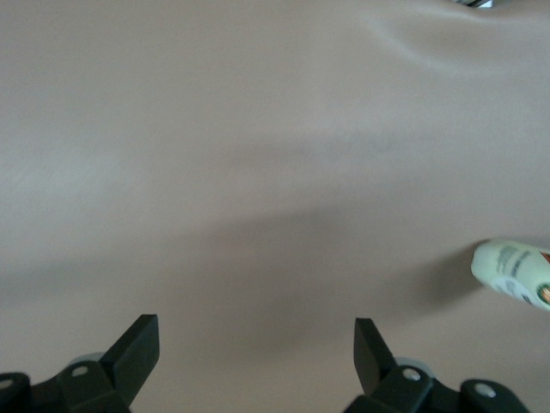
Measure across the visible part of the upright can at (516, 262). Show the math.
True span ≈ 7.0 cm
Endpoints: (508, 294), (522, 244)
Span in pixels = √((522 - 508)² + (294 - 244)²) = 52 px
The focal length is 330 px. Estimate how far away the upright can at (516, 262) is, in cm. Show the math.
Distance from the camera = focal length × true span / span in pixels = 330 × 7.0 / 52 = 44.4 cm
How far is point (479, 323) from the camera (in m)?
0.520
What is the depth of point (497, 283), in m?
0.452
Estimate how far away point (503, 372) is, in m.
0.547
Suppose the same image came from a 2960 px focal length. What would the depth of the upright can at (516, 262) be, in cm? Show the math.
Distance from the camera = focal length × true span / span in pixels = 2960 × 7.0 / 52 = 398.5 cm
